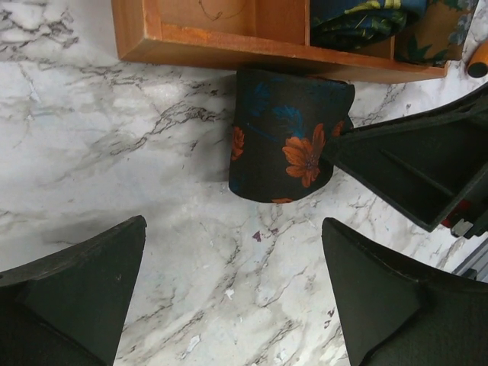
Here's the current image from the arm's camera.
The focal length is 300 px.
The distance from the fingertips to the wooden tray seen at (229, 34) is 8.9 centimeters.
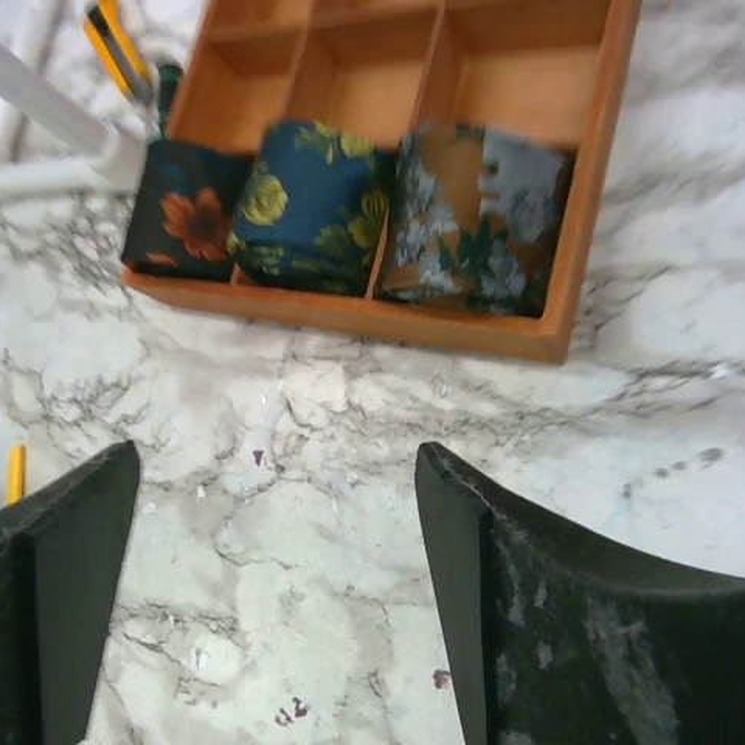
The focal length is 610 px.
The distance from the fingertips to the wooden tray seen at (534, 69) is 29.1 centimeters.
